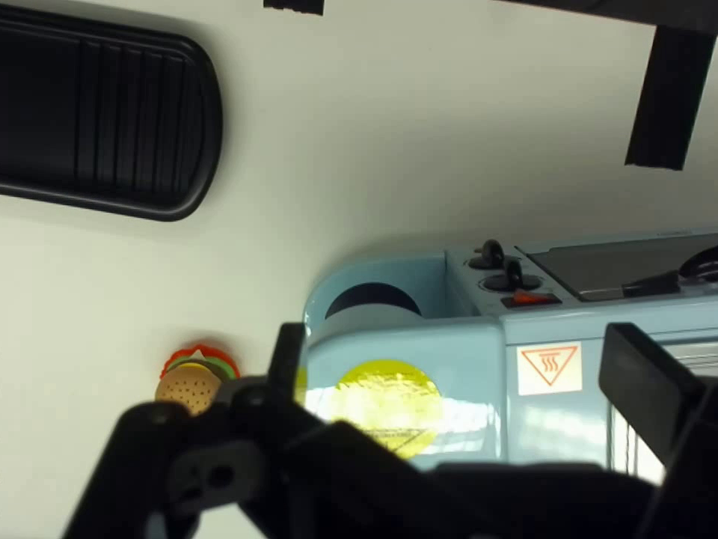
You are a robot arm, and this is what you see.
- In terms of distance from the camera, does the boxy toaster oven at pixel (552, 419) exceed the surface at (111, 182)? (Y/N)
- N
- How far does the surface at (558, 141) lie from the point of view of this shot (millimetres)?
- 480 millimetres
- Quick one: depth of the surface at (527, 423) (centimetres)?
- 32.0 centimetres
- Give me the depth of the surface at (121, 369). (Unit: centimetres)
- 54.3 centimetres
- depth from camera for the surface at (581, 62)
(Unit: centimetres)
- 46.4 centimetres
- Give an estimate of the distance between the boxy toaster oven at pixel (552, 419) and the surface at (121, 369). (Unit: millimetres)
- 415 millimetres
